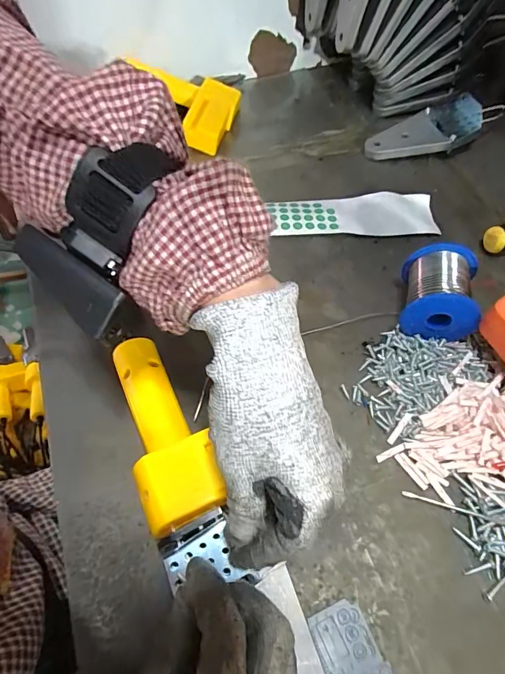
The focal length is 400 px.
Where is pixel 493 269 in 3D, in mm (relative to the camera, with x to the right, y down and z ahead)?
(253, -65, 408)

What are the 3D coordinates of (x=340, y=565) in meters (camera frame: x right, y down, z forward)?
(0.063, 0.163, 0.260)

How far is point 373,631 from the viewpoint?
0.235 m

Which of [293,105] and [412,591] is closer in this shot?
[412,591]

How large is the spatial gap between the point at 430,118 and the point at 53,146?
1.557 ft

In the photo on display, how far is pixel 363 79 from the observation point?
1.936 feet

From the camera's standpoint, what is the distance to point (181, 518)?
23.9 cm

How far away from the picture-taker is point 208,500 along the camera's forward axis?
0.800ft

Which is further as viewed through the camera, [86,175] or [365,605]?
[365,605]

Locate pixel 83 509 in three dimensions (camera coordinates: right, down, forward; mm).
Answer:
(-122, 129, 287)

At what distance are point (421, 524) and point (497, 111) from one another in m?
0.503

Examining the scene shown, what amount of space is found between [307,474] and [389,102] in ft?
1.753

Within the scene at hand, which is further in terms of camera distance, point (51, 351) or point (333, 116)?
point (333, 116)

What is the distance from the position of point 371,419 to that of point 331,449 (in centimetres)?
12.8

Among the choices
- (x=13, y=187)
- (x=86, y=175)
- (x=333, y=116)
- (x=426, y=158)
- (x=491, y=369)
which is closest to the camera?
(x=86, y=175)

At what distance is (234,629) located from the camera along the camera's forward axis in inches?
6.84

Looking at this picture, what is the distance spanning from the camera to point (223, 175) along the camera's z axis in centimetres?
18.2

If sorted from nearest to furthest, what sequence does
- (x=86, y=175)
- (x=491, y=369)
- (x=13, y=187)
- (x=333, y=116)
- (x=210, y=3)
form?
(x=86, y=175)
(x=13, y=187)
(x=491, y=369)
(x=333, y=116)
(x=210, y=3)

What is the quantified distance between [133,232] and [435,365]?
0.869ft

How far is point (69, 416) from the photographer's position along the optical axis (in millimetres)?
336

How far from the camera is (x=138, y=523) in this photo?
0.280m

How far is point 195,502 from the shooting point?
0.243 meters

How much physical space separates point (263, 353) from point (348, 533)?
0.171 meters
